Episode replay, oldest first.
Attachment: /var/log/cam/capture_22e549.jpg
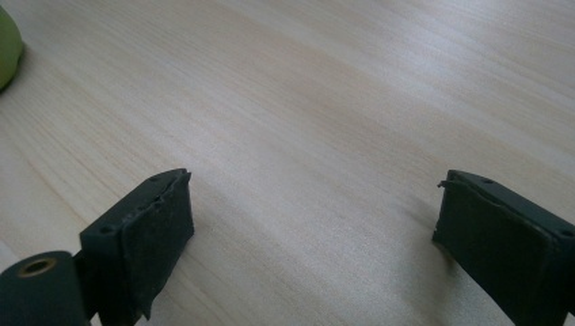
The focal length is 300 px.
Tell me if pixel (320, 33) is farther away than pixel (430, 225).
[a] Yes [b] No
[a] Yes
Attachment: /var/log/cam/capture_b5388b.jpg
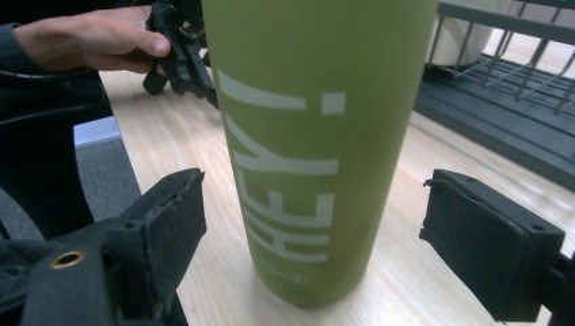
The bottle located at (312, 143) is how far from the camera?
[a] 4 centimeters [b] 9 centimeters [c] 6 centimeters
[b] 9 centimeters
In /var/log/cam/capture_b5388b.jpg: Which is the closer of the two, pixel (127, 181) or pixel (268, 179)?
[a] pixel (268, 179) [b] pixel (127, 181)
[a] pixel (268, 179)
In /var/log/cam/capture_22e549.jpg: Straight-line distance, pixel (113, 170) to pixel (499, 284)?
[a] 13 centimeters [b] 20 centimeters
[a] 13 centimeters
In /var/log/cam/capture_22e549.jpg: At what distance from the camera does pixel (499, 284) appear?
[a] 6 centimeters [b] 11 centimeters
[a] 6 centimeters
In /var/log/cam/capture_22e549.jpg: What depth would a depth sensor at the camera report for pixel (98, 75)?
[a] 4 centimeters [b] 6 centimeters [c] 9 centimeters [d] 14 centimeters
[d] 14 centimeters
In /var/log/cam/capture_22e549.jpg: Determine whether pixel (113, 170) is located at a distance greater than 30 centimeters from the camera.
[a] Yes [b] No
[b] No
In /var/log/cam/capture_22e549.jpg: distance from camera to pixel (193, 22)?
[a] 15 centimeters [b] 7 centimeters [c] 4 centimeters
[a] 15 centimeters
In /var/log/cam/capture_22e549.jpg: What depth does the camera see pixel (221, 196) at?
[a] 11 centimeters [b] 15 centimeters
[a] 11 centimeters
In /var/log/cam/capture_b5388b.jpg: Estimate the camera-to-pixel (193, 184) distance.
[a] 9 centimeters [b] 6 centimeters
[a] 9 centimeters
